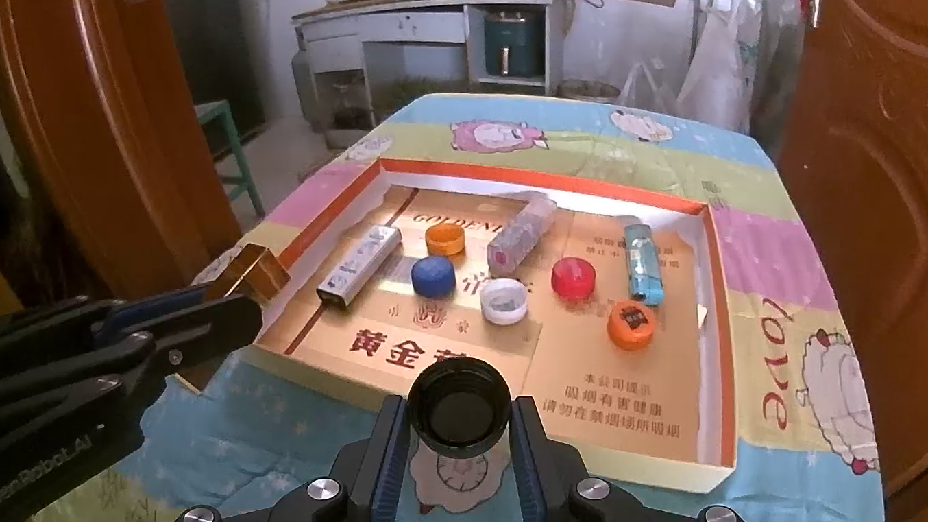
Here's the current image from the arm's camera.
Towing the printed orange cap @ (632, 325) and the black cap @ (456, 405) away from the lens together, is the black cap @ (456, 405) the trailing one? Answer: Yes
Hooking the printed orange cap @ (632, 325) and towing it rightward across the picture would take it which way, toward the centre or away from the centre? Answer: Away from the centre
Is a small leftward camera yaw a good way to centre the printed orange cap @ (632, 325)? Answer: No
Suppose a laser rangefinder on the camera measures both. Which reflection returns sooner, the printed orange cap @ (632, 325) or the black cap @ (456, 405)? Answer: The black cap
